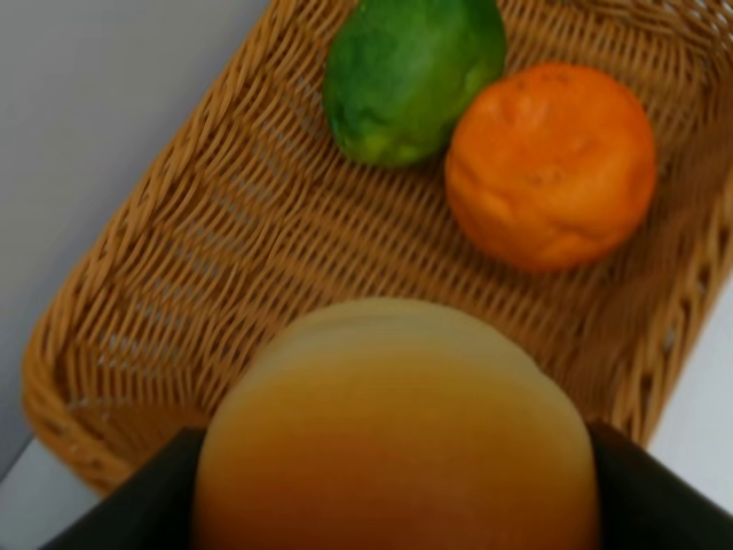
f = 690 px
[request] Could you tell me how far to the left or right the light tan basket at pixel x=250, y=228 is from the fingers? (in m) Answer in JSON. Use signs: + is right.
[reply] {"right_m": -0.054}
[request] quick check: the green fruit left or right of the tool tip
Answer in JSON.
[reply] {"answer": "right"}
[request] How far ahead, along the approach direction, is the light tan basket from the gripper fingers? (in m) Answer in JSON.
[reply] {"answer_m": 0.176}
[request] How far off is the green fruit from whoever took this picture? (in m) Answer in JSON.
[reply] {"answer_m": 0.244}
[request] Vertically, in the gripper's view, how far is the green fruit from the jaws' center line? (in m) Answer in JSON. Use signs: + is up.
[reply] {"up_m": 0.050}
